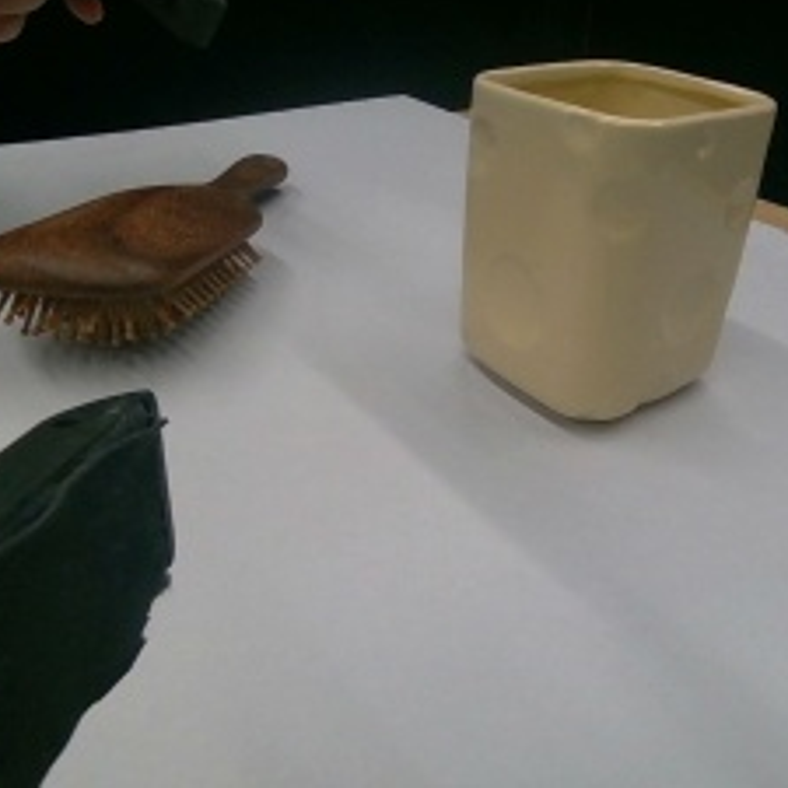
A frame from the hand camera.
Left or right: which way does the cream square cup travel to reach the hairbrush in this shot? Format: JSON
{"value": "left"}
Is the cream square cup skinnier than 4 centimetres? Format: JSON
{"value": false}
In screen terms, is the hairbrush up or down from the cream square cup? Format: JSON
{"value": "down"}
